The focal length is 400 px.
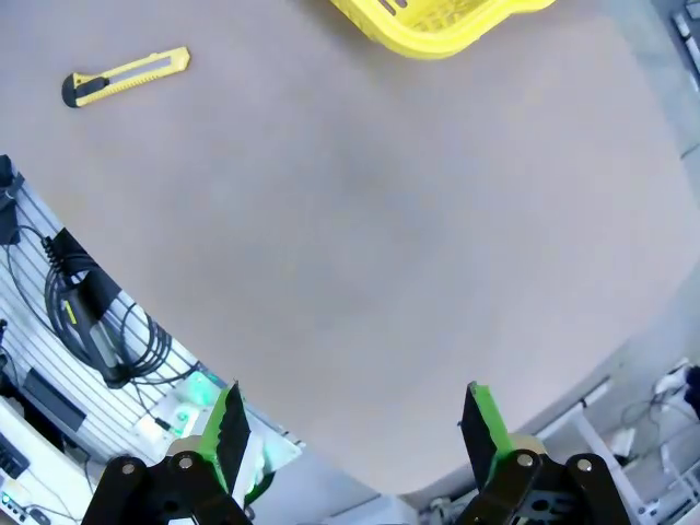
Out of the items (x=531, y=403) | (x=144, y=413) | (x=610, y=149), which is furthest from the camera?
(x=144, y=413)

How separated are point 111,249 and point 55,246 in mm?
220

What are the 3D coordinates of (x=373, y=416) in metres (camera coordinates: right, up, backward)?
(0.028, -0.173, -0.458)

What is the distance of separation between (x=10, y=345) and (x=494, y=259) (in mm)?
846

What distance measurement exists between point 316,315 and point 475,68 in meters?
0.288

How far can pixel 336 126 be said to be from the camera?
1.106 ft

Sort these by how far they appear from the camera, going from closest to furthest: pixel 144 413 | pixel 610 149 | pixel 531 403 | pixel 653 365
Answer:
pixel 610 149, pixel 531 403, pixel 144 413, pixel 653 365

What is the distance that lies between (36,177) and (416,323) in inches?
17.73

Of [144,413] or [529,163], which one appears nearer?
[529,163]

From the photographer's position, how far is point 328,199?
36.2 cm

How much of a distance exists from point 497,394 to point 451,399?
0.061 metres

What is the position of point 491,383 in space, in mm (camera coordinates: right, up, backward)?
(171, -134, -450)

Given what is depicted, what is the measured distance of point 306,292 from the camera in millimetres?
395

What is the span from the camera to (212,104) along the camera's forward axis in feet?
1.060

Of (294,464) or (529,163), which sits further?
(294,464)

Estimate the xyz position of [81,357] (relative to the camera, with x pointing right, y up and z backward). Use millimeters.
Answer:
(-461, -144, -563)

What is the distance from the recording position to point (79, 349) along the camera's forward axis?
1.848 feet

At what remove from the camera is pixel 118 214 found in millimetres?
355

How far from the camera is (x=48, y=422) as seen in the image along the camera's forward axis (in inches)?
24.52

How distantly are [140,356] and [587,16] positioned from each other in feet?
2.511

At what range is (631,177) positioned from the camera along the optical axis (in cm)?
36.2

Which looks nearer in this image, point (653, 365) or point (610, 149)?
point (610, 149)

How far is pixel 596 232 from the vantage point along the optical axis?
38.5 cm
